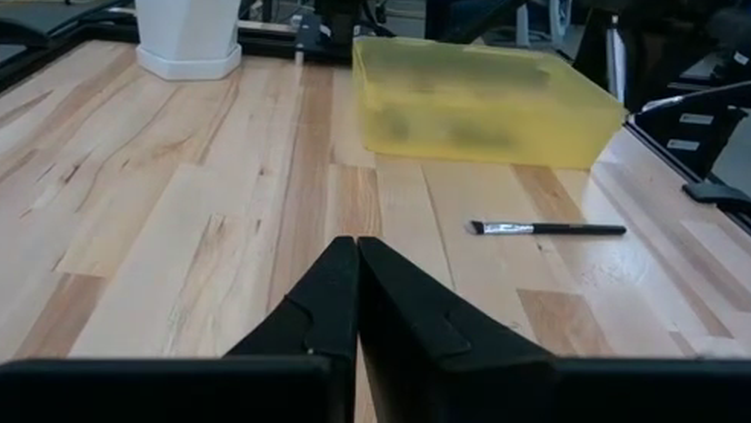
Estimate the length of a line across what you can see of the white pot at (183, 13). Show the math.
Real size ~ 11.8 cm
Edge pixels: (136, 10), (237, 18)
Size in the image = sqrt((237 - 136)**2 + (18 - 10)**2) = 101 px
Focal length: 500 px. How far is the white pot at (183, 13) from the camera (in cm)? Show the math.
Depth = focal length * real size / size in the image = 500 * 11.8 / 101 = 58.4 cm
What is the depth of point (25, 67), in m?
0.57
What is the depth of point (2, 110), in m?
0.50
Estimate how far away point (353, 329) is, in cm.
6.5
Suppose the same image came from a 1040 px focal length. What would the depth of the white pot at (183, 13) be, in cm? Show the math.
Depth = focal length * real size / size in the image = 1040 * 11.8 / 101 = 121.5 cm
